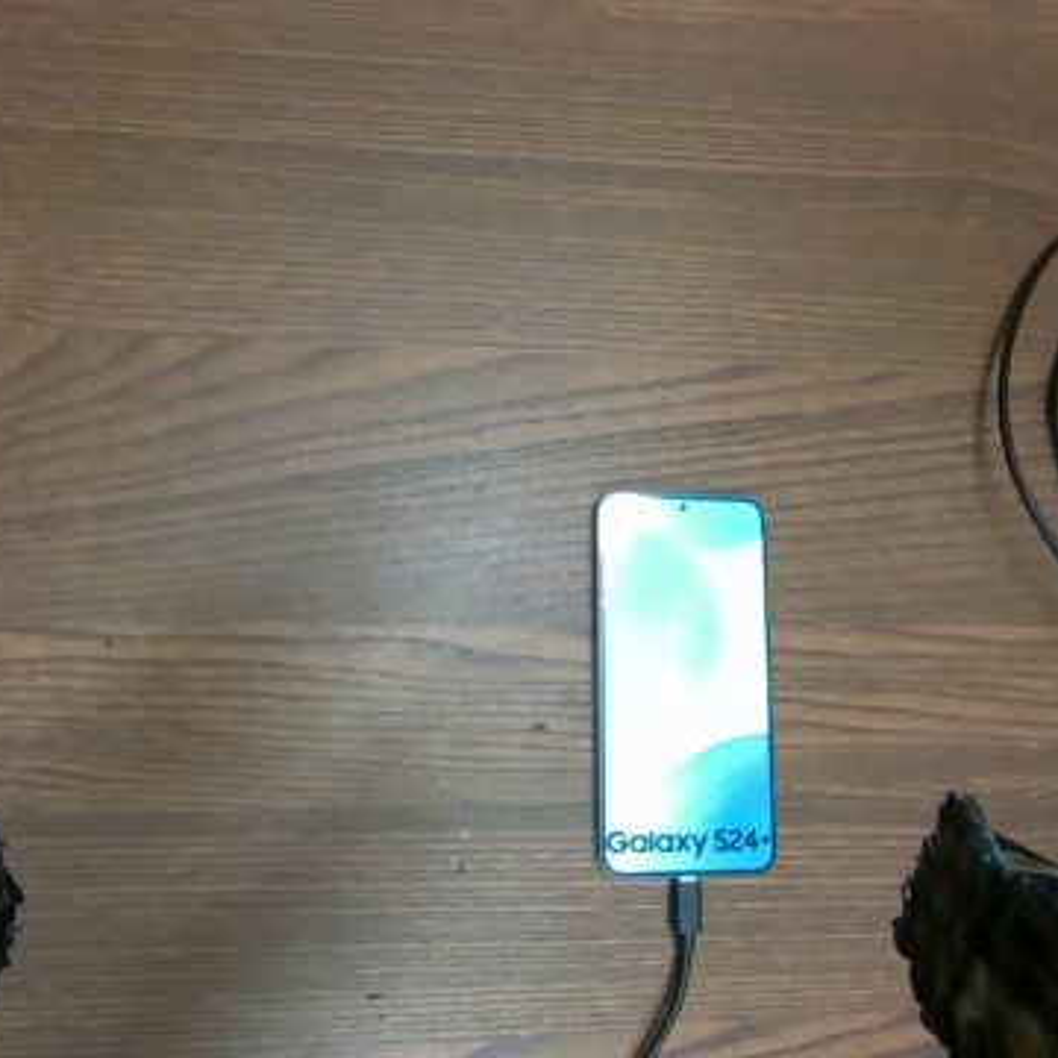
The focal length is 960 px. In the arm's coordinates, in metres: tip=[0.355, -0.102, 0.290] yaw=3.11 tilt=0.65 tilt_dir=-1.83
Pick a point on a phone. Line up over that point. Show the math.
Phone: pixel (686, 665)
Spot straight below the gripper: (343, 740)
Gap right in the picture: about 0.143 m
Gap up in the picture: about 0.033 m
Picture right, in the arm's axes = (cos(yaw), sin(yaw)) = (cos(3.11), sin(3.11)) = (-1.000, 0.032)
Picture up, in the arm's axes = (-sin(yaw), cos(yaw)) = (-0.032, -1.000)
Move = gap right * picture right + gap up * picture up = 0.143 * (-1.000, 0.032) + 0.033 * (-0.032, -1.000) = (-0.144, -0.028) m
New position = tip + move = (0.355, -0.102) + (-0.144, -0.028) = (0.211, -0.130) m
Distance to move = sqrt((-0.144)^2 + (-0.028)^2) = 0.147 m
Lined up to begin with (within 0.02 m)? 0.147 >= 0.02, so no
